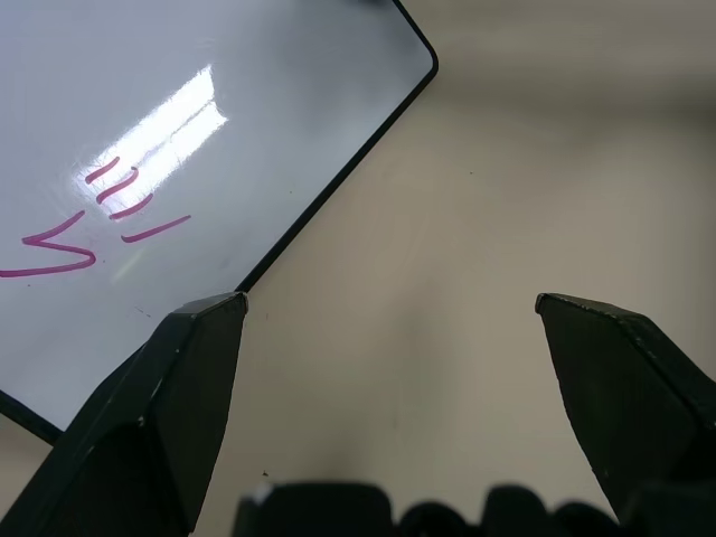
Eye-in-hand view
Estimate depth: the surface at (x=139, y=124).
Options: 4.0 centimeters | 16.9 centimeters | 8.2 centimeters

16.9 centimeters

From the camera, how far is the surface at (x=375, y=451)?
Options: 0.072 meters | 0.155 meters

0.155 meters

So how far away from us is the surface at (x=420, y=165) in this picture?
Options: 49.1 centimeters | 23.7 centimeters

23.7 centimeters

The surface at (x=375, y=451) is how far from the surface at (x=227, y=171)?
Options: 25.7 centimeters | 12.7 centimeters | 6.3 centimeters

12.7 centimeters

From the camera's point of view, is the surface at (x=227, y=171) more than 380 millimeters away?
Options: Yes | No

No

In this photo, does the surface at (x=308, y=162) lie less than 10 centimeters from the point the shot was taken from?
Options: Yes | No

No

